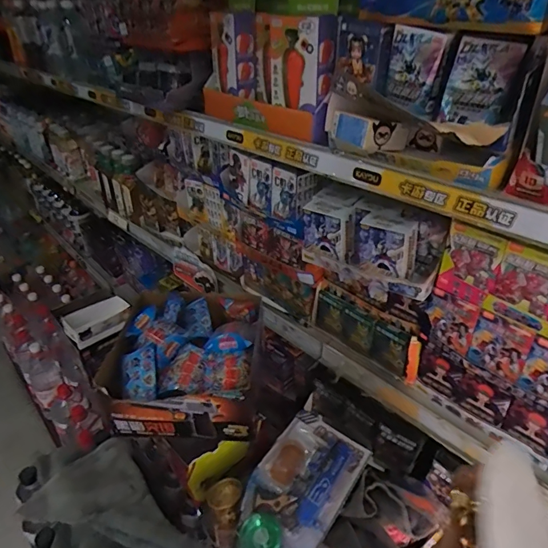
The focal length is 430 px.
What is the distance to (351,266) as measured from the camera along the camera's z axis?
681mm

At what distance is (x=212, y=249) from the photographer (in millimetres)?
1080

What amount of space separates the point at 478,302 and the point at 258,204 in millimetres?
420

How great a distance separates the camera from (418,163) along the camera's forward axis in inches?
22.66

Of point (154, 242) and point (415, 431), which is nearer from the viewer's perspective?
point (415, 431)

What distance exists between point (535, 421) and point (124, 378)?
60.5cm

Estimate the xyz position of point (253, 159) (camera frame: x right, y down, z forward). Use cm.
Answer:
(-3.7, -21.1, 80.1)

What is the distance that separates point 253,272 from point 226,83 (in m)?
0.390

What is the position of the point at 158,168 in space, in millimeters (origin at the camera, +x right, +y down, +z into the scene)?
(-315, -288, 1184)

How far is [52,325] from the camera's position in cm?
154.9

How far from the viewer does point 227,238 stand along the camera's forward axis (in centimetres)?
100.0

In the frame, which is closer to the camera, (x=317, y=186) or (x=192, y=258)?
(x=317, y=186)

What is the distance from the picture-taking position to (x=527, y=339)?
1.833 feet

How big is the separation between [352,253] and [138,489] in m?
0.549

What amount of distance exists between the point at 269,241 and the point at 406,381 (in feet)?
1.207

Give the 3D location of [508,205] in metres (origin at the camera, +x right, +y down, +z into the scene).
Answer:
(0.257, -0.075, 0.477)

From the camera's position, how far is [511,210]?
0.476 metres

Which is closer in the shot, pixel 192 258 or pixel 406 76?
pixel 406 76

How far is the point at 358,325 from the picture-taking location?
31.38 inches

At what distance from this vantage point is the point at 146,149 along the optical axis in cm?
116.0

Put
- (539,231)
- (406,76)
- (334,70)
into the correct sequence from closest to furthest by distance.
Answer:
1. (539,231)
2. (406,76)
3. (334,70)

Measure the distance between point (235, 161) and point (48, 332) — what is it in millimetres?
1090

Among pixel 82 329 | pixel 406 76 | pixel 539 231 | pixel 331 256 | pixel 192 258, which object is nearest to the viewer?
pixel 539 231
